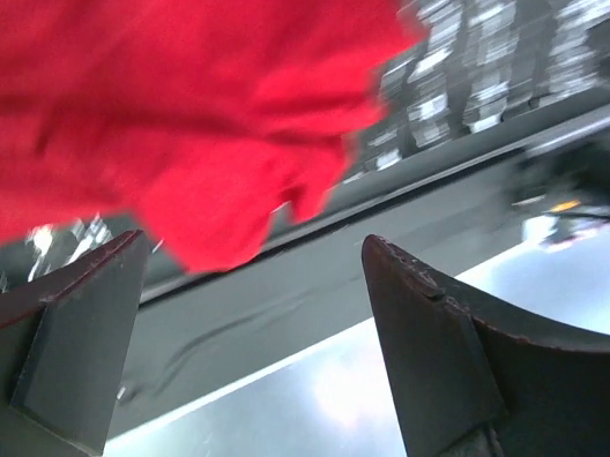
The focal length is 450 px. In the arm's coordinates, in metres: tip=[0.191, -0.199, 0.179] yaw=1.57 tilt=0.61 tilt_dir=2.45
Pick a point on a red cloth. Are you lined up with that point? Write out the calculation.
Red cloth: at (162, 61)
Where the gripper would land if lowered straight down: (161, 131)
Error right in the image ≈ 0.007 m
Error up in the image ≈ 0.037 m
Image right, in the arm's axes = (cos(yaw), sin(yaw)) = (cos(1.57), sin(1.57)) = (0.001, 1.000)
Image up, in the arm's axes = (-sin(yaw), cos(yaw)) = (-1.000, 0.001)
Move = error right × image right + error up × image up = 0.007 × (0.001, 1.000) + 0.037 × (-1.000, 0.001) = (-0.037, 0.007) m
New position = tip + move = (0.191, -0.199) + (-0.037, 0.007) = (0.154, -0.192) m
Length of the move = √((-0.037)² + 0.007²) = 0.038 m
Lined up (within 0.02 m)? 0.038 ≥ 0.02, so no
